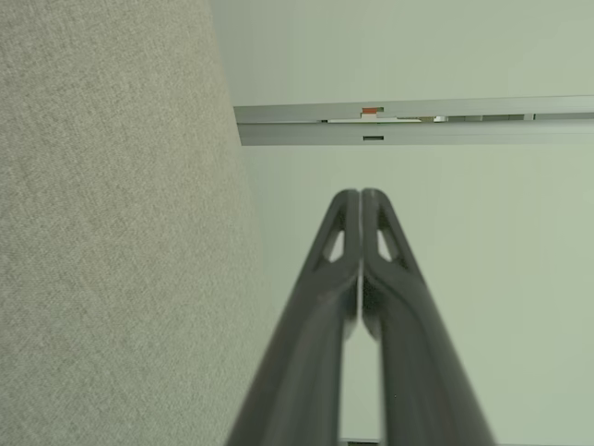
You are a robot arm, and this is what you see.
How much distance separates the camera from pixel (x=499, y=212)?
Approximately 75.1 centimeters.
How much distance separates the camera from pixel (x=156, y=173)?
Approximately 28.8 centimeters.
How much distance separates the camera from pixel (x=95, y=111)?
Approximately 23.1 centimeters.
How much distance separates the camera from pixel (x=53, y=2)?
Approximately 20.1 centimeters.
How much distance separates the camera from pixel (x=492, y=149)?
Approximately 67.7 centimeters.
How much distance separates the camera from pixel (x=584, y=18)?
Approximately 55.8 centimeters.
